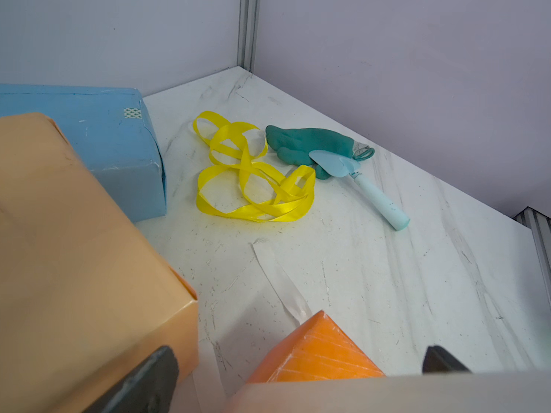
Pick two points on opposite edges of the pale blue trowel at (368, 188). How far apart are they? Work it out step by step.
Physical size ≈ 18.1 cm
Opposite edges: (322, 150), (408, 222)
Size in pixels = √((408 - 322)² + (222 - 150)²) = 112 px
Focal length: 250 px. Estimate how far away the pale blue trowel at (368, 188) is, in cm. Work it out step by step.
Distance from the camera = focal length · physical size / size in pixels = 250 · 18.1 / 112 = 40.4 cm
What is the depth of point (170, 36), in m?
0.445
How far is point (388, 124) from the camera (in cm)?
57.8
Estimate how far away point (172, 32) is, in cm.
44.6
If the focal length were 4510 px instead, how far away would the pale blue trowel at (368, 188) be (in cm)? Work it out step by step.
Distance from the camera = focal length · physical size / size in pixels = 4510 · 18.1 / 112 = 728.8 cm
